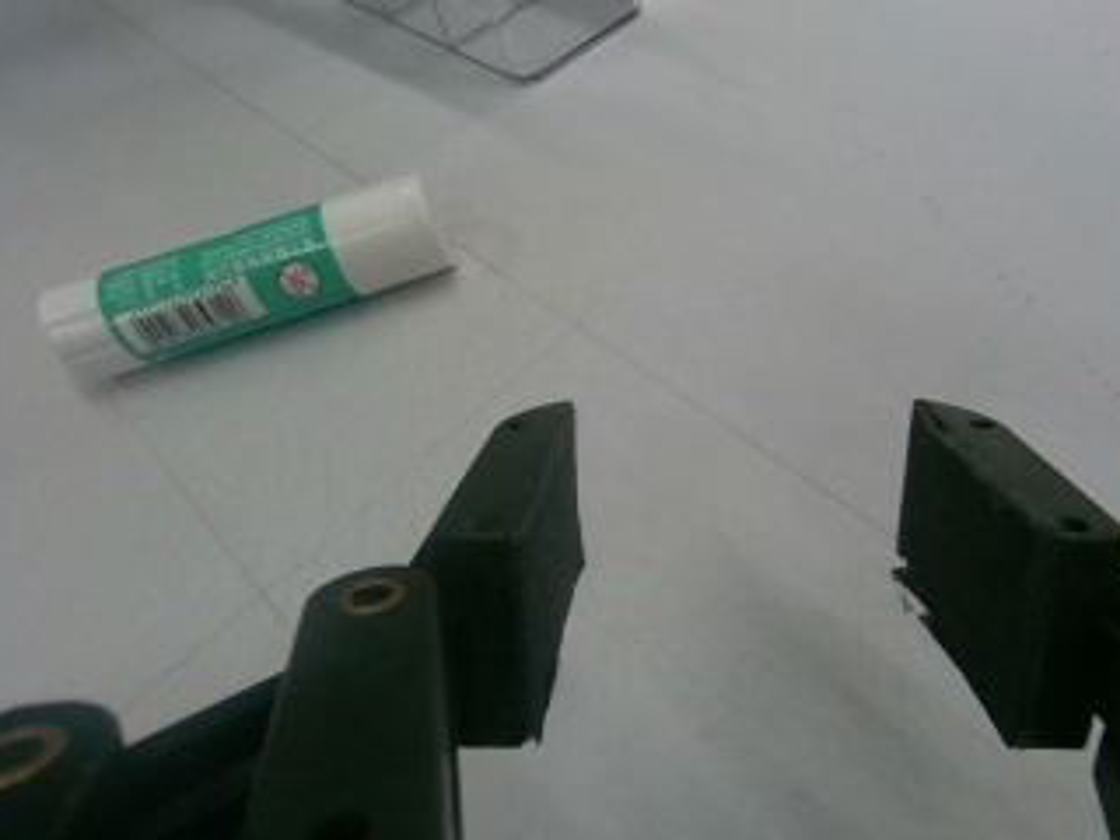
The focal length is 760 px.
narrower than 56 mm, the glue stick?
Yes
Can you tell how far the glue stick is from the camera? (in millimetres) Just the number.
186
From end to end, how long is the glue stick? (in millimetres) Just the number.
93
